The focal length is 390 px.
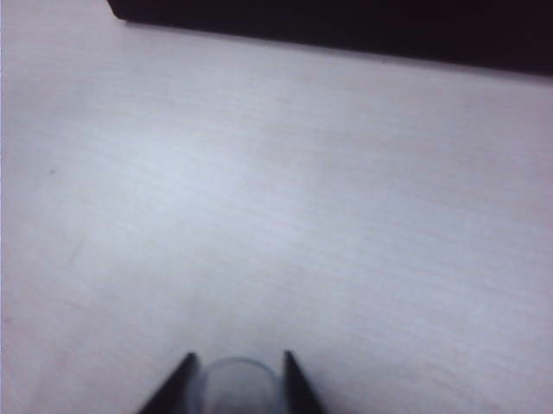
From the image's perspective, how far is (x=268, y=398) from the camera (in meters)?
0.102

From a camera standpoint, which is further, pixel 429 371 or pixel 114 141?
pixel 114 141

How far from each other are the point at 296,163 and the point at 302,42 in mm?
59

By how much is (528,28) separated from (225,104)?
0.353 ft

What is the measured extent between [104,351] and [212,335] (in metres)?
0.034

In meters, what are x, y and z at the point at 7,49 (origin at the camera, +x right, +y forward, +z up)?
(-0.148, 0.211, 0.084)

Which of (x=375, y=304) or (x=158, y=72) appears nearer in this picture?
(x=375, y=304)

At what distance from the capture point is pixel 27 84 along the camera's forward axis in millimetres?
193

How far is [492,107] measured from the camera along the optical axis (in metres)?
0.133

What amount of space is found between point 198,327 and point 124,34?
153 mm

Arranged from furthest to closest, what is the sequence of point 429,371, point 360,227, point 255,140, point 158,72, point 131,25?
point 131,25 → point 158,72 → point 255,140 → point 360,227 → point 429,371

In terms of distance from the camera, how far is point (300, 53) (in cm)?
16.4

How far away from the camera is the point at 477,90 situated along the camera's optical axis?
0.137 meters

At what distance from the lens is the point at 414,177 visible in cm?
12.7

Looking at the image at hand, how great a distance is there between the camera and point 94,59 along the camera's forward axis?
0.627 ft

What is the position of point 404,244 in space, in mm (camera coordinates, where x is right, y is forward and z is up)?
(37, 117, -12)

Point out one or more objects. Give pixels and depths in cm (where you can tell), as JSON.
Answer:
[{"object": "table", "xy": [302, 216], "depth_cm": 12.8}, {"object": "clear lid", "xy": [235, 383]}]

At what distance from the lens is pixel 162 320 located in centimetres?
12.1
